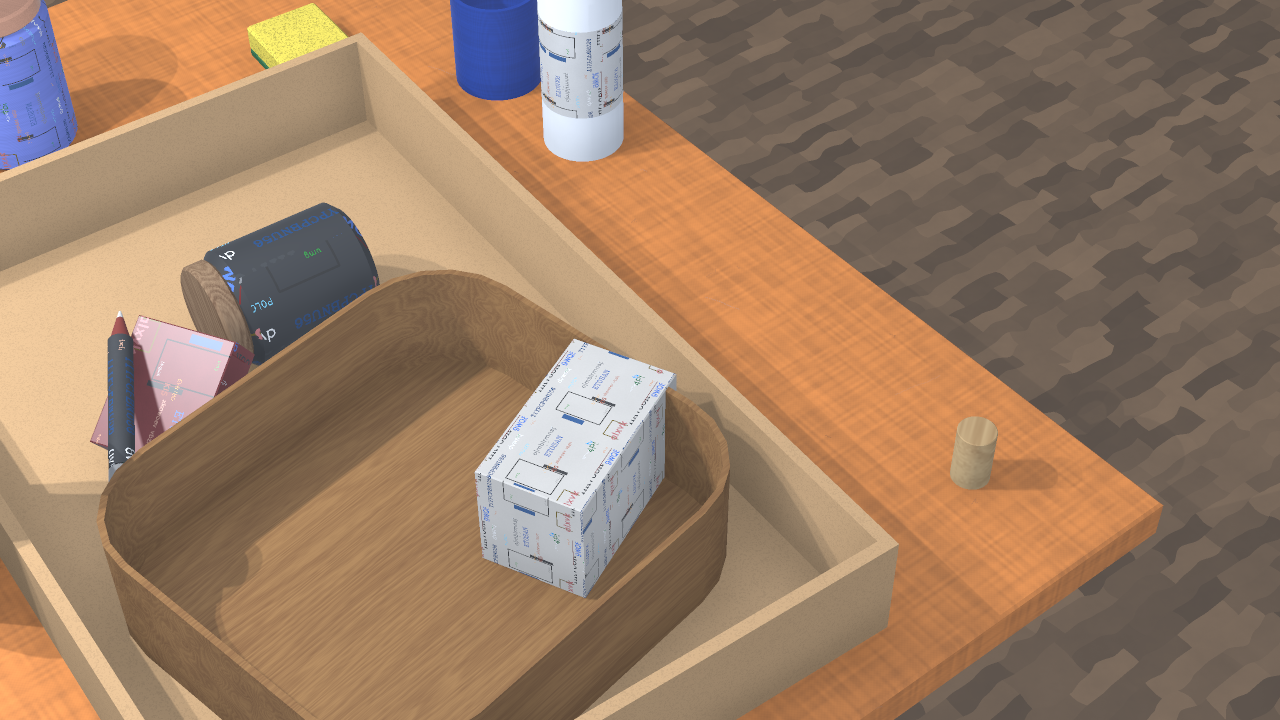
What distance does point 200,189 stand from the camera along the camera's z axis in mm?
1412

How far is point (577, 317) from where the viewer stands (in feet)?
4.25

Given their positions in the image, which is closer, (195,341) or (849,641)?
(849,641)

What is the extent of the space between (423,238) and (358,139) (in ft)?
0.41

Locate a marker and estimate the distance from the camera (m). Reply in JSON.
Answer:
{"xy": [120, 396], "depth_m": 1.173}

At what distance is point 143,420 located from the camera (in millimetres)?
1197

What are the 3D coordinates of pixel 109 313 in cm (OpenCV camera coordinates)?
(-36.0, -3.2, 131.9)

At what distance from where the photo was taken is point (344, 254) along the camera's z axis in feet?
4.12

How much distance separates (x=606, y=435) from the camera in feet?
3.70

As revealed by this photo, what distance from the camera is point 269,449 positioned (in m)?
1.21

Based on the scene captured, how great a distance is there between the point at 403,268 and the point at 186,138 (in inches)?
7.28

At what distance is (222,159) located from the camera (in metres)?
1.41

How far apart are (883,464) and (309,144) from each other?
512mm

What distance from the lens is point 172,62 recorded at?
1528 millimetres

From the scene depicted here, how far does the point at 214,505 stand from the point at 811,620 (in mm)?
380

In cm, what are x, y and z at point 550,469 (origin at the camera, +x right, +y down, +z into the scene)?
(-5.1, 6.2, 110.8)

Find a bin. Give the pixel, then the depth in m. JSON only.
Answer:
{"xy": [383, 526], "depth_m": 1.180}

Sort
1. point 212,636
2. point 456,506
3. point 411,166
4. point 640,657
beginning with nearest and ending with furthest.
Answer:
point 212,636 → point 640,657 → point 456,506 → point 411,166

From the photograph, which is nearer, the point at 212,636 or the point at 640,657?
the point at 212,636
